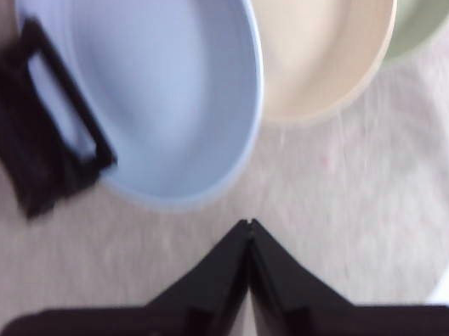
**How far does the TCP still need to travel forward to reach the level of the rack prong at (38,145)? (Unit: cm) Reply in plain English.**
Roughly 14.8 cm ahead of the tips.

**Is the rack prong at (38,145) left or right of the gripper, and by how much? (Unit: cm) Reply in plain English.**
From here, 14.5 cm to the left.

